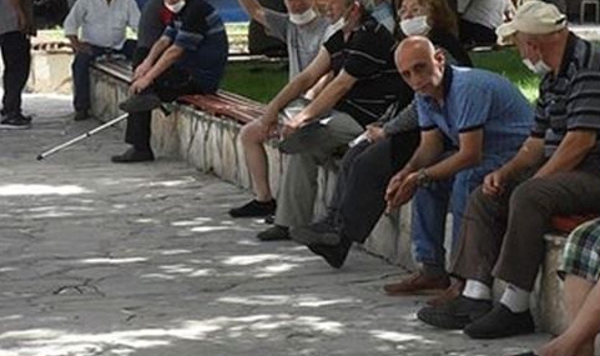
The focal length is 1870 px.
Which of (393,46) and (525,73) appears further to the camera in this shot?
(525,73)

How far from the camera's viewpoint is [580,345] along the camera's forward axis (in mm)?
6782

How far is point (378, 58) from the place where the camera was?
1014 cm

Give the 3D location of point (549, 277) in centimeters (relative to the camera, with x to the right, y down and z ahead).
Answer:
(105, 42, 789)

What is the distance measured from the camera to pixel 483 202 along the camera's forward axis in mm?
8020

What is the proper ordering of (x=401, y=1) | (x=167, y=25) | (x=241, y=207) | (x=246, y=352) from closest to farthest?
(x=246, y=352), (x=401, y=1), (x=241, y=207), (x=167, y=25)

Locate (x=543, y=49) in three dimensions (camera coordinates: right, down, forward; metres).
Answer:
(1.02, -0.54, 7.85)

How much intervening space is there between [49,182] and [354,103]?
3971mm

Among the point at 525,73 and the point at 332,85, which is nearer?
the point at 332,85

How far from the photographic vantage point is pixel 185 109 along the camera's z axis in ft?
47.9

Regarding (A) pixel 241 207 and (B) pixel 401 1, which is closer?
(B) pixel 401 1

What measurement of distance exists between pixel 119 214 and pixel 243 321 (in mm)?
3688

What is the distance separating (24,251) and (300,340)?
3.04 m

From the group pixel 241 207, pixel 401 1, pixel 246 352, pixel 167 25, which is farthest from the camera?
pixel 167 25

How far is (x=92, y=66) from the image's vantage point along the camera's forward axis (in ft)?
59.4

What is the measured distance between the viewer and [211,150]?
45.5ft

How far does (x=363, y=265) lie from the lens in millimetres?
9936

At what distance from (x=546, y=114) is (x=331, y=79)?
113 inches

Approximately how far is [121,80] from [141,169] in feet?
7.13

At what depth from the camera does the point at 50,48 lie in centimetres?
2138

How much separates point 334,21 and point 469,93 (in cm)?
286

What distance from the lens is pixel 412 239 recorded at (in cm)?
930

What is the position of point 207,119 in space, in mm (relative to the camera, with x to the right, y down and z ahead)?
(-684, -434, 13874)
